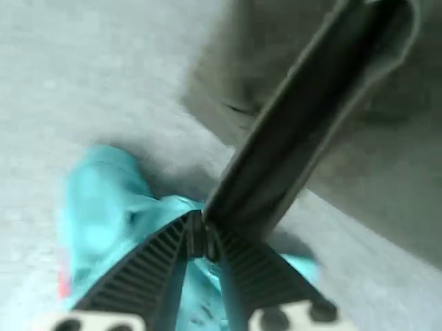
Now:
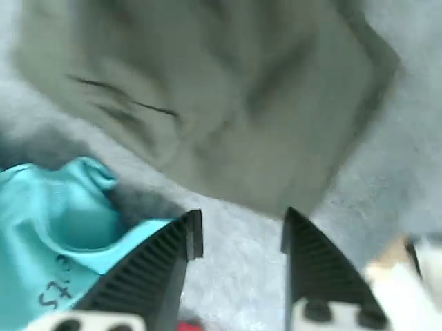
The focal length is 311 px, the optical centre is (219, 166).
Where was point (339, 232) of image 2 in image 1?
out of view
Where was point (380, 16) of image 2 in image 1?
out of view
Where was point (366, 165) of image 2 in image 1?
out of view
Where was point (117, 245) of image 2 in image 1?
hidden
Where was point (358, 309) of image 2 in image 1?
on the gripper
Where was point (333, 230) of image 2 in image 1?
out of view
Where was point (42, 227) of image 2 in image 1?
hidden
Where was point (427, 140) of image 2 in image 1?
out of view
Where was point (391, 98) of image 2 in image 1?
out of view
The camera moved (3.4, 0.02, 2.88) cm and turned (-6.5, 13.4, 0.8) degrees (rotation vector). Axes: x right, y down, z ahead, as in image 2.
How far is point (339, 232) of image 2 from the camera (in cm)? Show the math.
Match in image 1: out of view, so can't triangulate
Estimated depth: about 22.3 cm
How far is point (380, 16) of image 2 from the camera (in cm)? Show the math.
Match in image 1: out of view, so can't triangulate
Estimated depth: about 18.0 cm
